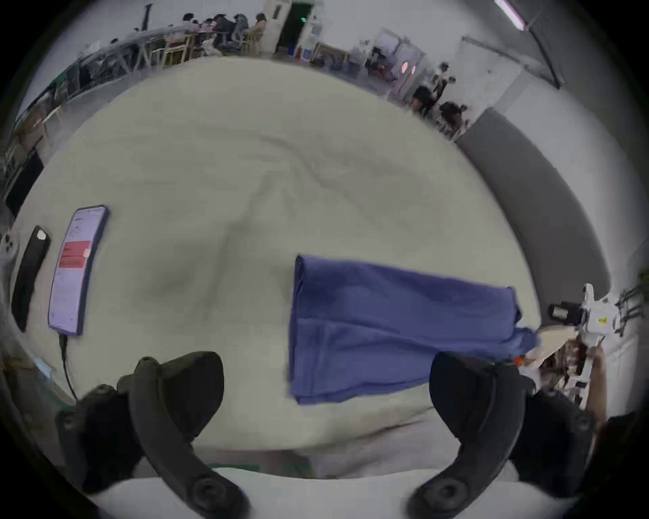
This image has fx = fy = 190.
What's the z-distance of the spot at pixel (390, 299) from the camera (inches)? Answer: 9.4 in.
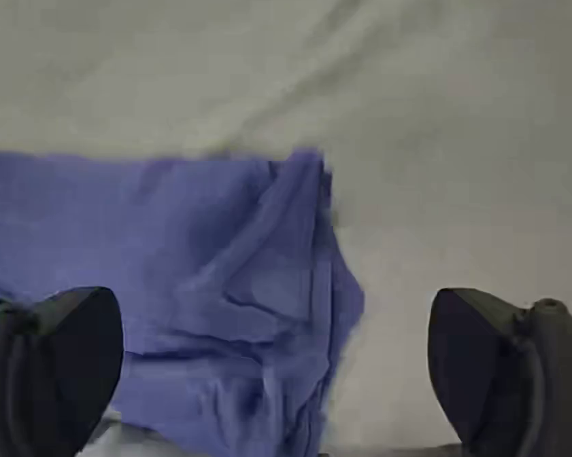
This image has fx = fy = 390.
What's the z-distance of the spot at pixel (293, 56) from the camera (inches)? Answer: 11.5 in.
